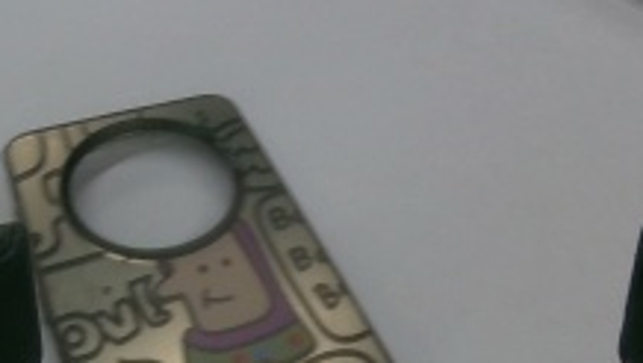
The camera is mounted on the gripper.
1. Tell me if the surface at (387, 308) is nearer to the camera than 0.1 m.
No.
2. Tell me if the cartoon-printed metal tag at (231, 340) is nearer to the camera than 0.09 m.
No.
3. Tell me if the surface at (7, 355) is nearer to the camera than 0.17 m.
Yes.
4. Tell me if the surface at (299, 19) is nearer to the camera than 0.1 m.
No.
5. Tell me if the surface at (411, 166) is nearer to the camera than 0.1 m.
No.
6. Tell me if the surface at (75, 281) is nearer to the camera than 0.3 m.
Yes.
